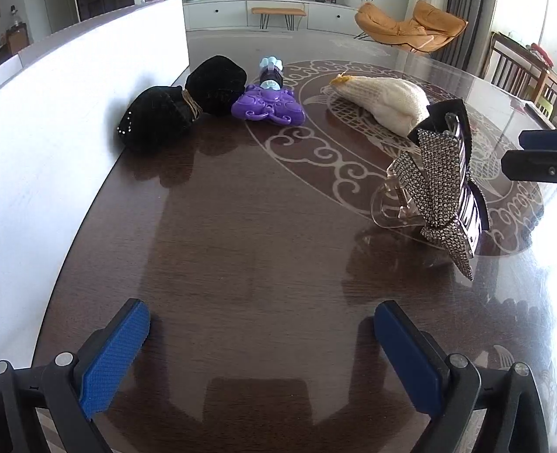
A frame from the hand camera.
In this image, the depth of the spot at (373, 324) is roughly 11.4 centimeters.
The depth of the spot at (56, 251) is 11.5 centimeters.
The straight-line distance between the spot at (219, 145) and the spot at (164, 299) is 12.2 centimeters.
